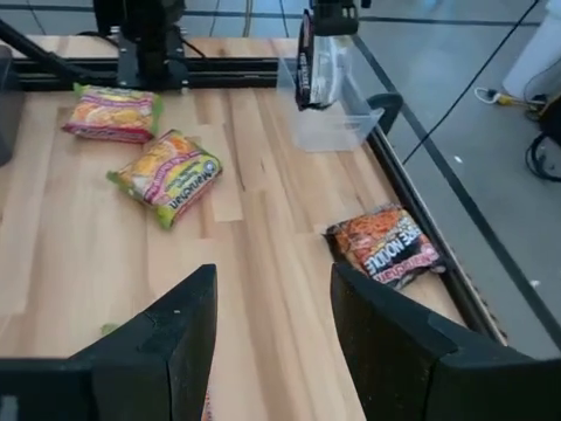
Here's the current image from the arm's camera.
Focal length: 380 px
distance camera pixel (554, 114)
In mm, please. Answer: Roughly 2375 mm
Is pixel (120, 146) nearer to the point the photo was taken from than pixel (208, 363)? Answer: No
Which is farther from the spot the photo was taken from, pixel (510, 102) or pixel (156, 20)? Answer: Pixel (510, 102)
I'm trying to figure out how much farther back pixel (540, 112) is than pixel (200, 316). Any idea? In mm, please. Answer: Roughly 2522 mm
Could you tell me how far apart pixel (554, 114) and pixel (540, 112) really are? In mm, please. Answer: Roughly 244 mm
